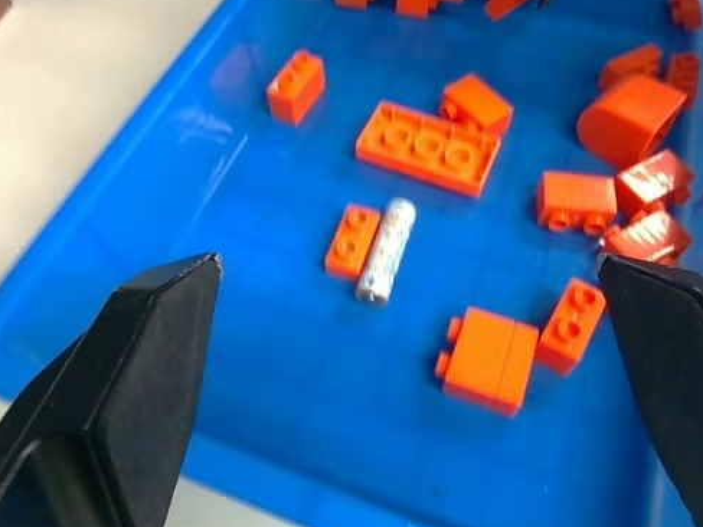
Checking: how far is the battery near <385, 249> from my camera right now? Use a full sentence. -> The camera depth at the battery near <385, 249> is 22.3 cm.
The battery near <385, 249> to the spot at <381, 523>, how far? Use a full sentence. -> The battery near <385, 249> and the spot at <381, 523> sit about 11.0 cm from each other.
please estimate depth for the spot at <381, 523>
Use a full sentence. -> Relative to the camera, the spot at <381, 523> sits at a depth of 13.5 cm.
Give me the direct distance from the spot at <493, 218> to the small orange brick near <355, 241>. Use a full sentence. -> Between the spot at <493, 218> and the small orange brick near <355, 241>, the distance is 6.1 cm.
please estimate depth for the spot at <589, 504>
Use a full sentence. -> The camera depth at the spot at <589, 504> is 18.4 cm.
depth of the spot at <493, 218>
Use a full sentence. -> The camera depth at the spot at <493, 218> is 23.9 cm.
